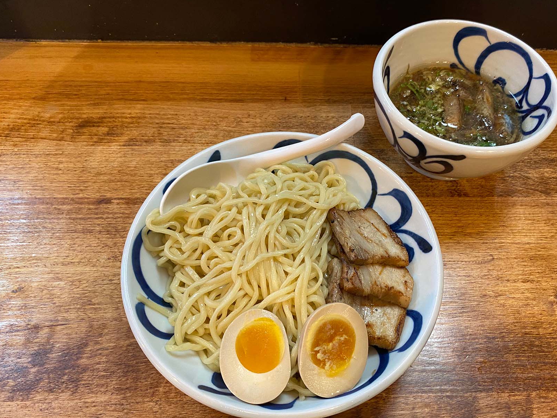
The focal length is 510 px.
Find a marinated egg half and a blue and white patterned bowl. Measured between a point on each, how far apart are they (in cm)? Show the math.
Marinated egg half: pixel (255, 357), depth ≈ 29.6 cm
Blue and white patterned bowl: pixel (379, 361), depth ≈ 31.0 cm
Offset in the image plane ≈ 7.4 cm
Depth offset = 31.0 − 29.6 = 1.4 cm
Straight-line distance = √(offset in the image plane² + depth offset²) = √(7.4² + 1.4²) = 7.5 cm
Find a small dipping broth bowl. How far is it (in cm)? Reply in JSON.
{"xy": [477, 60], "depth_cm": 41.5}
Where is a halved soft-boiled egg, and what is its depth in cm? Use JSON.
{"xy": [333, 350], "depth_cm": 30.0}
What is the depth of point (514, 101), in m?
0.400
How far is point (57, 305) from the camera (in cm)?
35.0
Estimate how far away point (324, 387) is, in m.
0.291
